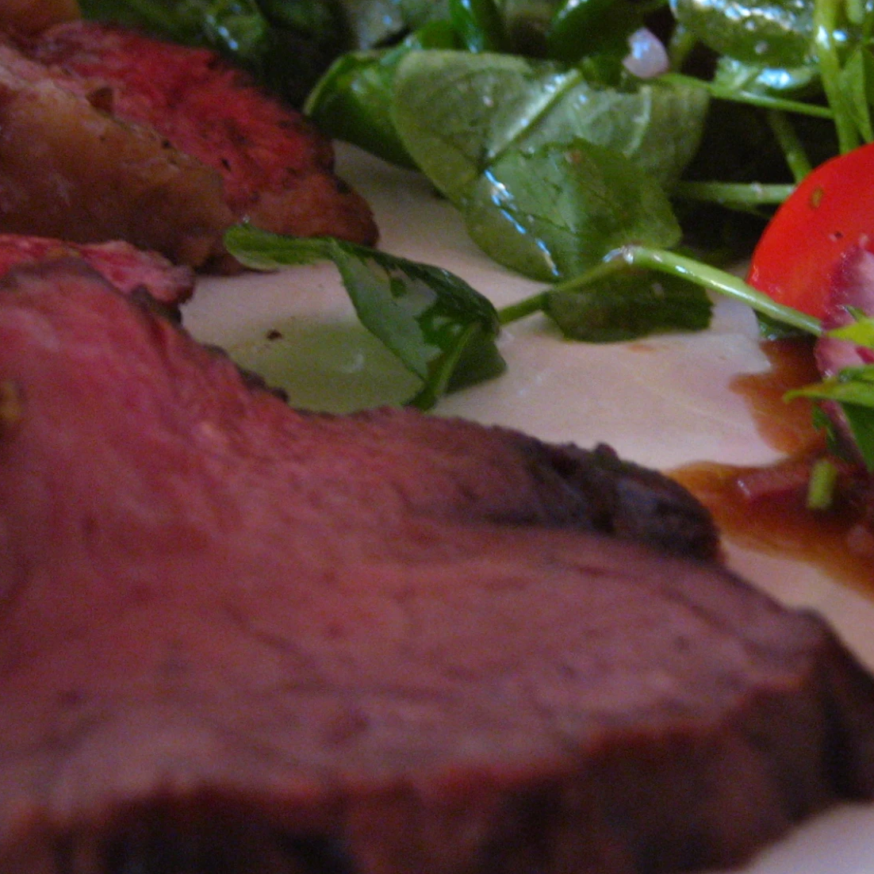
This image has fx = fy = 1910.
the watercress leaf at 533,116 depth (millimeters): 255
